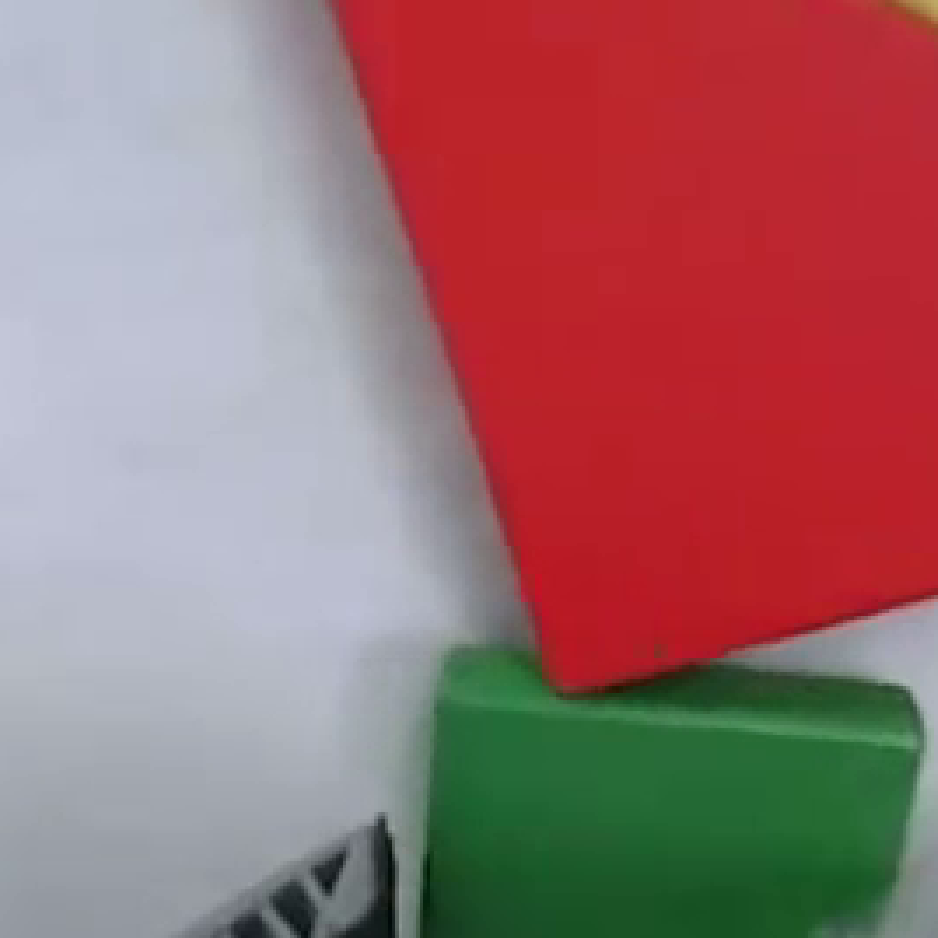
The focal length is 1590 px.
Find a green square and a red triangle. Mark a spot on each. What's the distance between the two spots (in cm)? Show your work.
Green square: pixel (659, 876), depth ≈ 11.9 cm
Red triangle: pixel (838, 253), depth ≈ 9.9 cm
Offset in the image plane ≈ 4.3 cm
Depth offset = 11.9 - 9.9 = 2.0 cm
Distance = √(offset in the image plane² + depth offset²) = √(4.3² + 2.0²) = 4.7 cm
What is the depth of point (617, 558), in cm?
10.8
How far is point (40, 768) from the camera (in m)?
0.12
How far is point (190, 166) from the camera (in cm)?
10.4
